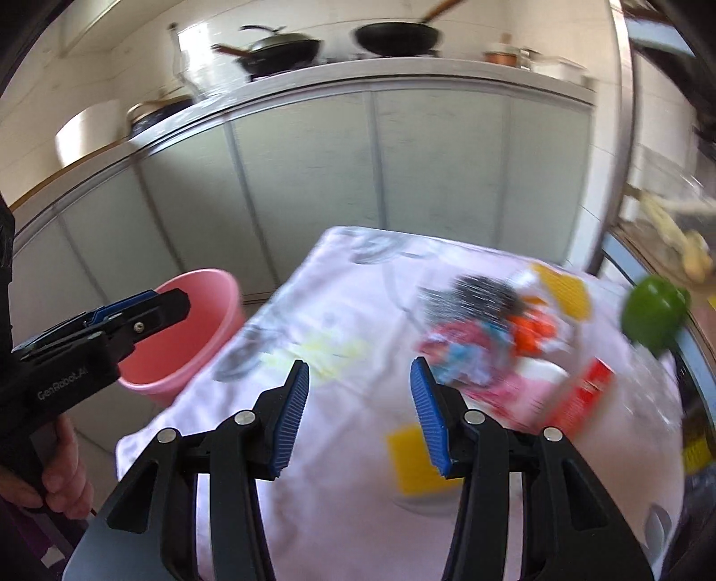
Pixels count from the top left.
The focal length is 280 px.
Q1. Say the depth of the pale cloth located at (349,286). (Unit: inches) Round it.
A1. 13 inches.

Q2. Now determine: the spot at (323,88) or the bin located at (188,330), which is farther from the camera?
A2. The spot at (323,88).

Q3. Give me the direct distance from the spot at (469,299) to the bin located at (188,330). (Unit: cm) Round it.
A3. 45 centimeters.

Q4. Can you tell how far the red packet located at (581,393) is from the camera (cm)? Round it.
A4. 15 centimeters.

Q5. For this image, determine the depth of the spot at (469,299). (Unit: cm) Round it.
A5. 23 centimeters.

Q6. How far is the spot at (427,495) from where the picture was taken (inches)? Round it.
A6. 6 inches.

